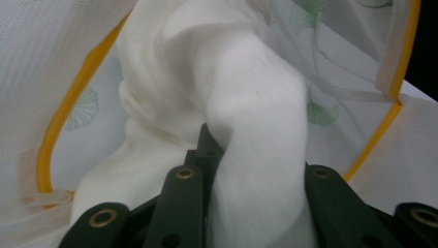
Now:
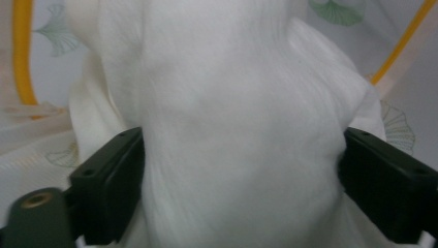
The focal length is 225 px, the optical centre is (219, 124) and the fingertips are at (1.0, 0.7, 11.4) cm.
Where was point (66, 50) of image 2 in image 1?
[79, 124]
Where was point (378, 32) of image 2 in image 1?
[347, 134]
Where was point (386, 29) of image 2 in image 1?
[354, 132]
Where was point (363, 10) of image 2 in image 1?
[336, 113]
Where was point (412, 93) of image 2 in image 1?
[374, 193]
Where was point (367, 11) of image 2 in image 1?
[339, 114]
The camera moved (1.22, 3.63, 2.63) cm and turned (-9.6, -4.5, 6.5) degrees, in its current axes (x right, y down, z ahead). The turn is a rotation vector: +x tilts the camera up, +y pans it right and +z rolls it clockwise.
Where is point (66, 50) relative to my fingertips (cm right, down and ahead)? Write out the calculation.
Match in image 1: (79, 124)
Lens distortion: small
Without the rotation = (79, 124) rotated by (9.6, 4.5, -6.5) degrees = (100, 101)
Parallax in y = 101 - 50 = 51 px
Pixels from centre = 101 - 124 = -23 px
Depth = (focal length * move down - pixels from centre * move ahead) / parallax = (225 * 3.63 - (-23) * 2.63) / 51 = (816.75 - (-60.49)) / 51 = 877.24 / 51 = 17.2 cm
Right of the camera = (x - centre x) * depth / focal length = (66 - 219) * 17.2 / 225 = -11.7 cm
Down from the camera = (y - centre y) * depth / focal length = (50 - 124) * 17.2 / 225 = -5.7 cm
From the fingertips = (right, down, depth) - fingertips = (-11.7, -5.7, 17.2) - (1.0, 0.7, 11.4) = (-12.7, -6.4, 5.8) cm
Is that point where the fingertips would close? no
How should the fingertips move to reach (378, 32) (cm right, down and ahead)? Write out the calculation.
Match in image 1: (347, 134)
Lens distortion: small
Without the rotation = (347, 134) rotated by (9.6, 4.5, -6.5) degrees = (371, 79)
Parallax in y = 79 - 32 = 47 px
Pixels from centre = 79 - 124 = -45 px
Depth = (focal length * move down - pixels from centre * move ahead) / parallax = (225 * 3.63 - (-45) * 2.63) / 47 = (816.75 - (-118.35)) / 47 = 935.1 / 47 = 19.9 cm
Right of the camera ≈ 14.3 cm
Down from the camera ≈ -8.2 cm
From the fingertips = (right, down, depth) - fingertips = (14.3, -8.2, 19.9) - (1.0, 0.7, 11.4) = (13.3, -8.9, 8.5) cm
Is that point where the fingertips would close? no
